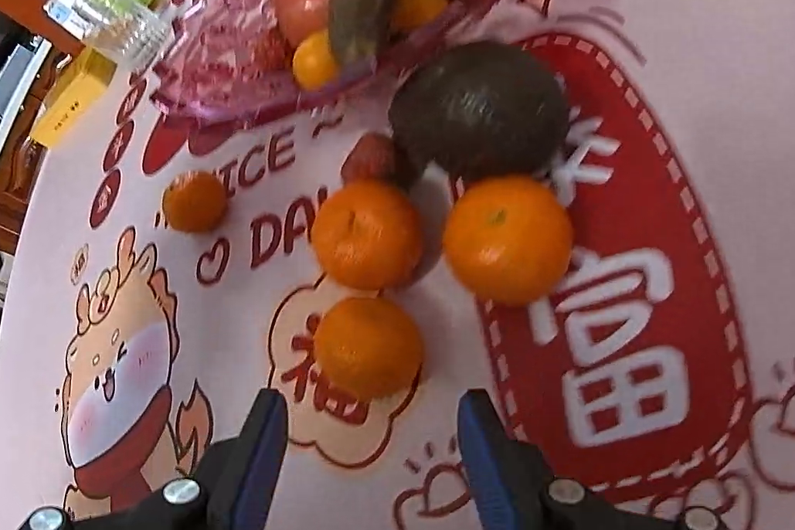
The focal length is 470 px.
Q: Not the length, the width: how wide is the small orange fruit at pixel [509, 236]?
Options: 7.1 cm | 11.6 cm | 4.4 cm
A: 4.4 cm
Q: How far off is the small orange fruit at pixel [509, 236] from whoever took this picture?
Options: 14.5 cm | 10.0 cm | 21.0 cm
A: 14.5 cm
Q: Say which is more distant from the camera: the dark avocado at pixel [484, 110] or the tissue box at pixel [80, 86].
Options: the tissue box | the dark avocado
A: the tissue box
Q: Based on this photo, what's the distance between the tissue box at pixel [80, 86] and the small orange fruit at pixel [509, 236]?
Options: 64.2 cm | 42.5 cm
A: 64.2 cm
